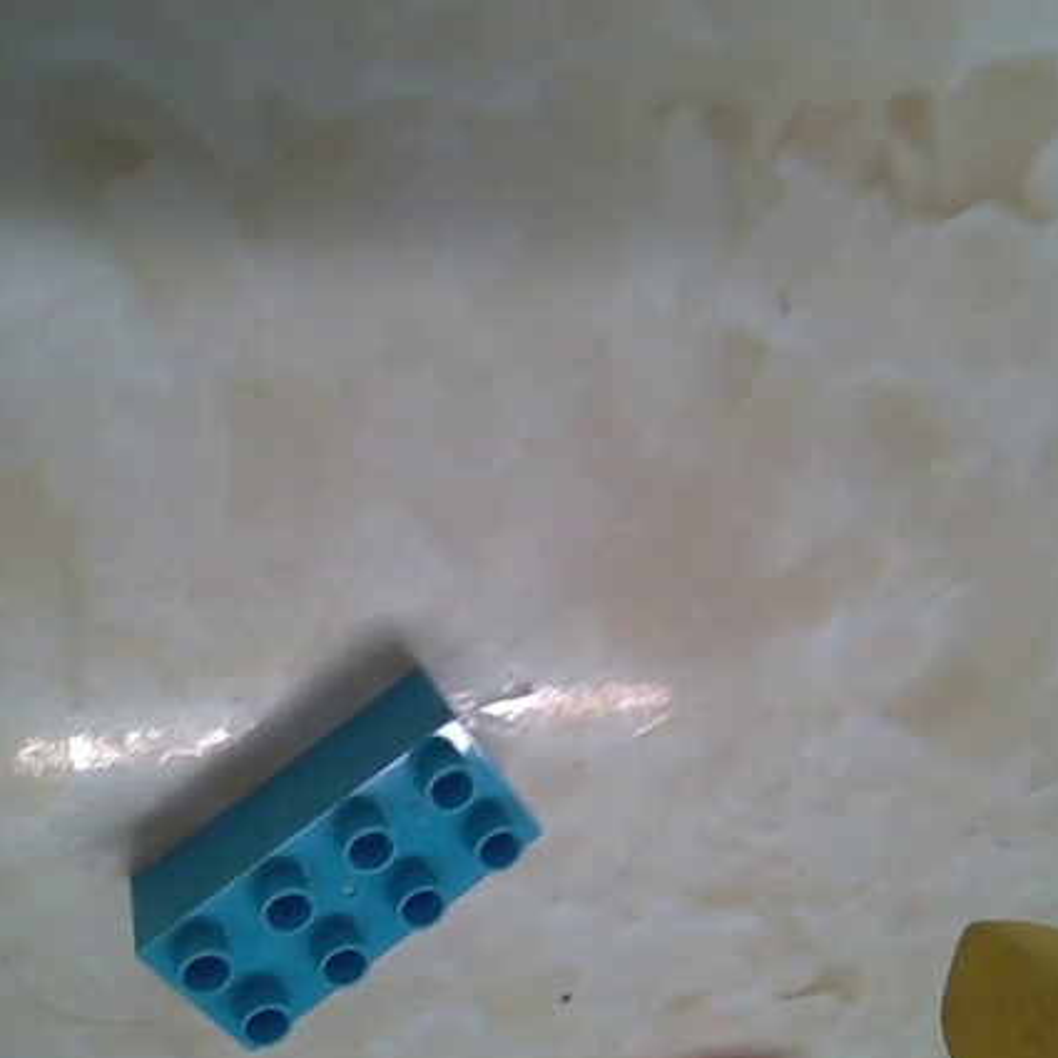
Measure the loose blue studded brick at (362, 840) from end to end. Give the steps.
Actual span ≈ 6.1 cm
Endpoints: (172, 985), (483, 748)
Apparent span = √((483 - 172)² + (985 - 748)²) = 391 px
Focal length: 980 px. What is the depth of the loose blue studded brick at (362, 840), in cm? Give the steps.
Depth = focal length × actual span / apparent span = 980 × 6.1 / 391 = 15.3 cm
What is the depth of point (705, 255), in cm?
16.4
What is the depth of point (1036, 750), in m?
0.240
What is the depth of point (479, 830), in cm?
16.3
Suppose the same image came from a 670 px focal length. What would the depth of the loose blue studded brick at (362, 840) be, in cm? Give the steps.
Depth = focal length × actual span / apparent span = 670 × 6.1 / 391 = 10.5 cm
